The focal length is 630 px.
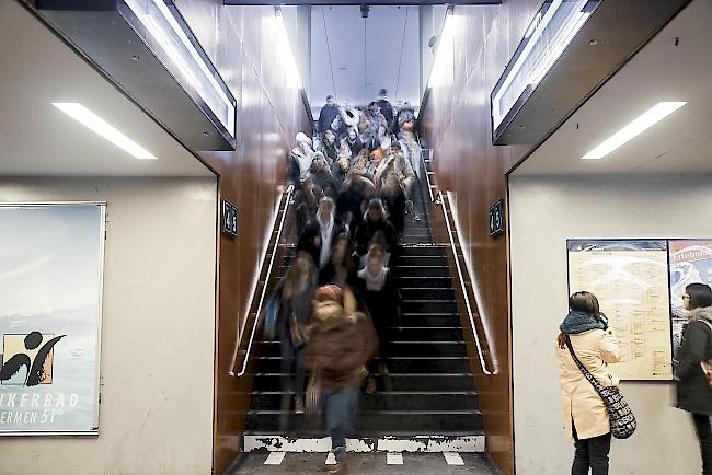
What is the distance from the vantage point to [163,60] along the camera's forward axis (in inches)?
124

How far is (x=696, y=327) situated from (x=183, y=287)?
3948 millimetres

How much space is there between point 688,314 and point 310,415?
350 cm

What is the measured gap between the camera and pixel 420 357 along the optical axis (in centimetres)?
693

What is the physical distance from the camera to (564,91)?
3.34 meters

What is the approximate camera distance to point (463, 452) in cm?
594

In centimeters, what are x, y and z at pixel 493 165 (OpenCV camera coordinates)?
(125, -65, 576)

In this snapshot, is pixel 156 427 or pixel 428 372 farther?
pixel 428 372

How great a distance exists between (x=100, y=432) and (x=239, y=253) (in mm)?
1995

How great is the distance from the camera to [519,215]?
5.28 meters

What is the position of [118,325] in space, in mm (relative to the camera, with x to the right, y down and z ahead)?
(-2014, 749, 5379)

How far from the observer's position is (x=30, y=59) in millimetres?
2814

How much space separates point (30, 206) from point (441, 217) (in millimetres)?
5665

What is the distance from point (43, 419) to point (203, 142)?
110 inches

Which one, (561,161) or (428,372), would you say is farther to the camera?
(428,372)

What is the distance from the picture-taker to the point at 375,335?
6.45 meters

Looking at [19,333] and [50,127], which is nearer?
[50,127]

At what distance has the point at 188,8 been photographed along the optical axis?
14.9 feet

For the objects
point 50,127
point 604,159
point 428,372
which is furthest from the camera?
point 428,372

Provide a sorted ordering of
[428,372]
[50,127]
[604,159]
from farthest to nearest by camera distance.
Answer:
1. [428,372]
2. [604,159]
3. [50,127]

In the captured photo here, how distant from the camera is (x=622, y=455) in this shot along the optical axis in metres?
5.05

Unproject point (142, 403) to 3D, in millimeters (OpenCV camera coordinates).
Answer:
(-1772, 1380, 5270)

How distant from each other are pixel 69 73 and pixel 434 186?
27.7 feet
